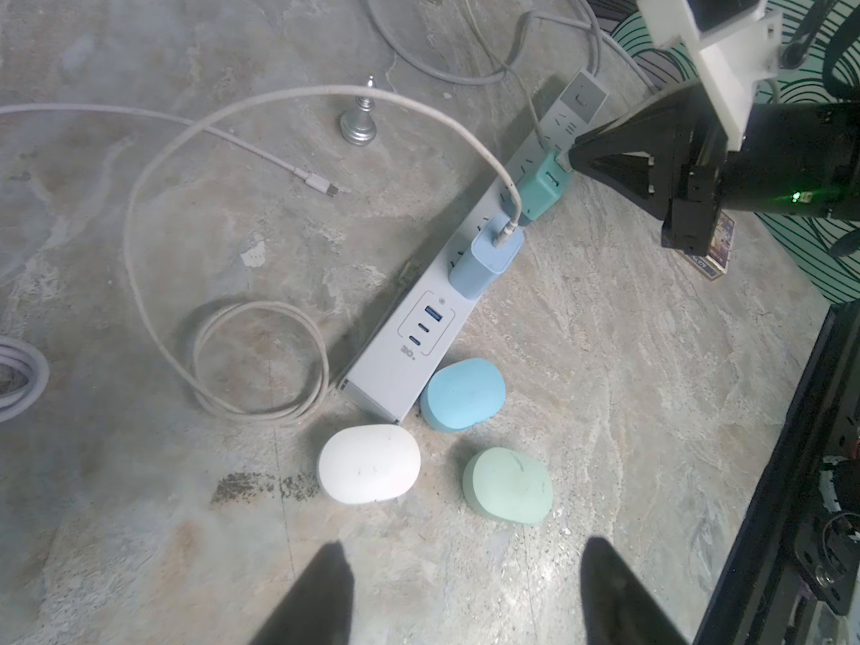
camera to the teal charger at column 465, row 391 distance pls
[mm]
Approx. 287 mm.
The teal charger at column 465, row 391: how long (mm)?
Approx. 61 mm.
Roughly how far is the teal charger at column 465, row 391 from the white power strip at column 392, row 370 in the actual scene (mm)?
Approx. 52 mm.
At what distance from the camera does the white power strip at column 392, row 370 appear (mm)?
Approx. 267 mm.
